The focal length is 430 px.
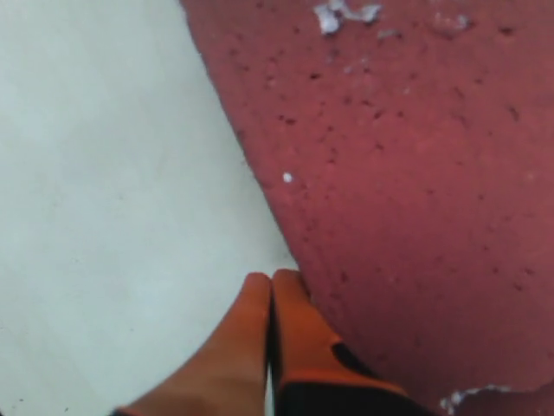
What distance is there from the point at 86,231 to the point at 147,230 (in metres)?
0.022

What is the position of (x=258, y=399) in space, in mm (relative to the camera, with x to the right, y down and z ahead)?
(-2, 30, 62)

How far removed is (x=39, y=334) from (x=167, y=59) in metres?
0.116

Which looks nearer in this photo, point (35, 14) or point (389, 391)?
point (389, 391)

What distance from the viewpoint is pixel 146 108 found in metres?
0.143

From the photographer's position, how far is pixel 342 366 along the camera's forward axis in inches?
2.89

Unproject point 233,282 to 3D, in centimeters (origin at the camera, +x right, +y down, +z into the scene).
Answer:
(-1.5, 3.4, 15.4)

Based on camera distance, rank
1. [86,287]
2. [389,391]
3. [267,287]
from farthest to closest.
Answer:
1. [86,287]
2. [267,287]
3. [389,391]

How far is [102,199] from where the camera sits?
0.152 meters

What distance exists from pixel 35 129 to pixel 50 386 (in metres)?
0.102

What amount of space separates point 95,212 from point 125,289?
0.099 feet

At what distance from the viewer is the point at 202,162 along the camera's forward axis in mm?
145

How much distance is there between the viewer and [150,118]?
143 mm

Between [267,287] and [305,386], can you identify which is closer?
[305,386]

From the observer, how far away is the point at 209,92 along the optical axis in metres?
0.140

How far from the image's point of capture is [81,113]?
14.5 centimetres

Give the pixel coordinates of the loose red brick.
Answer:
(415, 173)

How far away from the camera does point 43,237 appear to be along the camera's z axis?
0.514 feet
